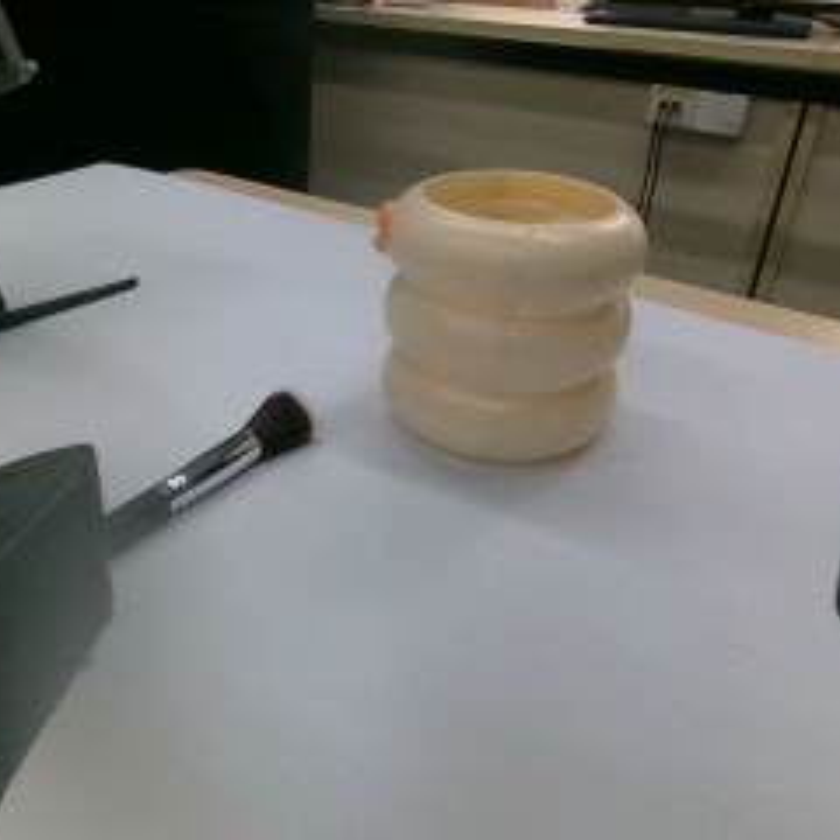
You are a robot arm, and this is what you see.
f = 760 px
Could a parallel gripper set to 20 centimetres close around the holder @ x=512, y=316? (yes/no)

Yes

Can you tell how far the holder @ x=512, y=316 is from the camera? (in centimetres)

27.8 centimetres

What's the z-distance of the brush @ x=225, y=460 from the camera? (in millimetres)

293 millimetres

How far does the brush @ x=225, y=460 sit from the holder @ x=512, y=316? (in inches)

4.8 inches

